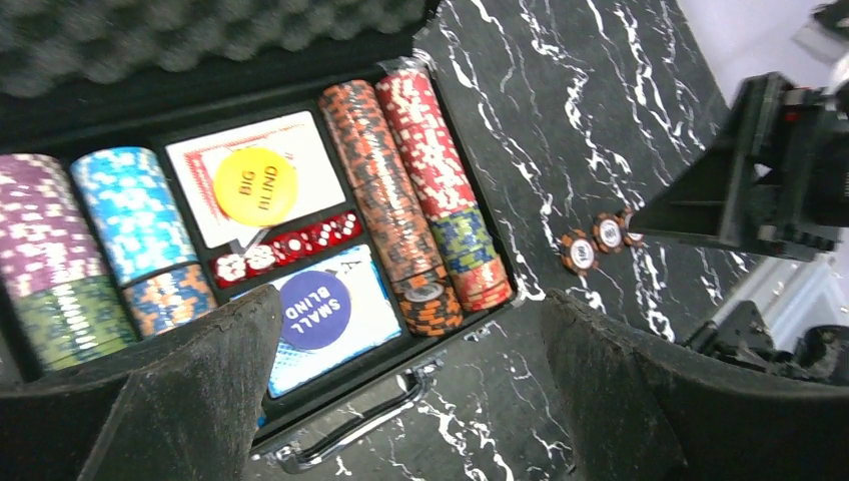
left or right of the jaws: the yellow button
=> left
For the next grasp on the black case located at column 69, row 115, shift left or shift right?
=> left
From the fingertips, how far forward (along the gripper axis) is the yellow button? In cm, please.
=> 11.6 centimetres
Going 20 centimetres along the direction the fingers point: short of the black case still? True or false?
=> false
